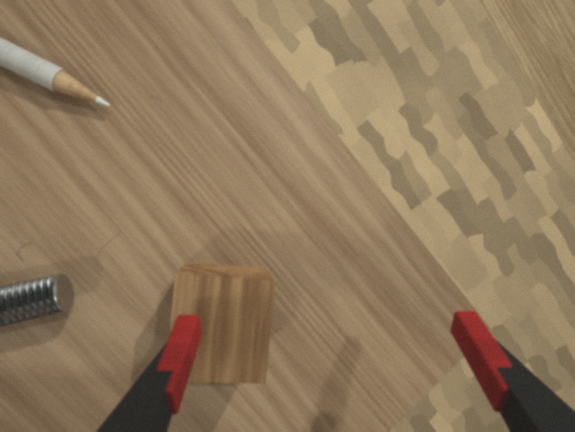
1. Could you say whether the spot at pixel x=572, y=400 or the block is closer to the end effector tips?
[A] the block
[B] the spot at pixel x=572, y=400
[A]
2. Could you tell me how far to the left or right the spot at pixel x=475, y=83 is from the fingers?
[A] right: 85 mm
[B] left: 85 mm
[A]
3. What is the fingertip distance to the spot at pixel x=443, y=135?
[A] 254 mm
[B] 122 mm
[B]
4. Measure how far the spot at pixel x=475, y=83 sits above or below the gripper's centerline in the wrist view.
[A] down: 68 mm
[B] up: 68 mm
[B]
